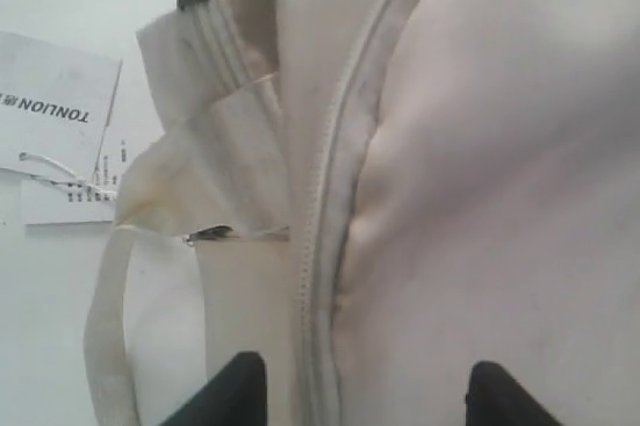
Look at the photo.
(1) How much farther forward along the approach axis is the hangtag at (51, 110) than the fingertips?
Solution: Approximately 7.5 in.
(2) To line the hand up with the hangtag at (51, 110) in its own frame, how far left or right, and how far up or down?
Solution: Left by 6.1 in, up by 1.4 in.
